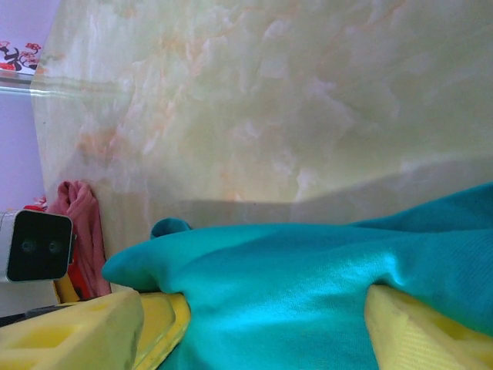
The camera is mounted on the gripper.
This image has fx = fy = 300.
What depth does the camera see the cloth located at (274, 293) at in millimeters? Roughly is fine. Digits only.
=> 118
